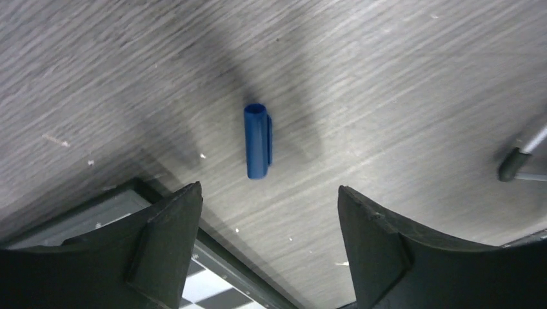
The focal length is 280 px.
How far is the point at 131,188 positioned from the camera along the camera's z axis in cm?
13.1

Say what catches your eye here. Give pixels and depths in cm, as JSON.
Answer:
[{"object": "blue cap", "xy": [258, 140], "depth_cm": 13.7}]

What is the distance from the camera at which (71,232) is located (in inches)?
5.50

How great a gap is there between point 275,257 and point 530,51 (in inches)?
8.39

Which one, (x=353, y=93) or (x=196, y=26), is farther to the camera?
(x=353, y=93)

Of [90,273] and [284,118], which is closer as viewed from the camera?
[90,273]

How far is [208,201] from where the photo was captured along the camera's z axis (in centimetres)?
17.5

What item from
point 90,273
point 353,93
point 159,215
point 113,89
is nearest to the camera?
point 90,273

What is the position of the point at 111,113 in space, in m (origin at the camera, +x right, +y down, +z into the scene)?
(-0.073, -0.019, 0.126)

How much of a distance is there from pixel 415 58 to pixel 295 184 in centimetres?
9.6

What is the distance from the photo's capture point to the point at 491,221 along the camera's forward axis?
262 mm

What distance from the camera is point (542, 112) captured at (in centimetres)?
17.5

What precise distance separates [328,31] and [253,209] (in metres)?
0.12

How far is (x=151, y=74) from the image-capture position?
0.387 ft

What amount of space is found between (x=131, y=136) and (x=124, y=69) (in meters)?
0.04

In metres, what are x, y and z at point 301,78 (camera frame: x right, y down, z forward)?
(0.013, -0.037, 0.131)

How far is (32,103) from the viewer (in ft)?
0.38

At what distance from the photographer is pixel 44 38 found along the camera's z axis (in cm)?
10.2
